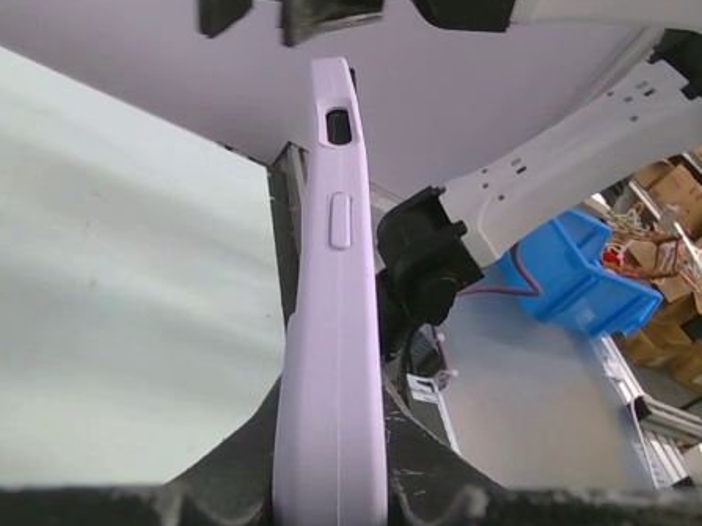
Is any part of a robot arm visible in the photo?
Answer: Yes, it is.
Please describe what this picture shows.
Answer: A gripper holds a slim lavender object resembling a phone case upright beside a pale flat surface, with a white and black robot arm, a blue bin and cardboard boxes in the background.
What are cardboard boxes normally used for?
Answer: They are normally used for packing, storing or shipping goods.
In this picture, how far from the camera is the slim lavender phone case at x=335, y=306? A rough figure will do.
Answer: 87 millimeters.
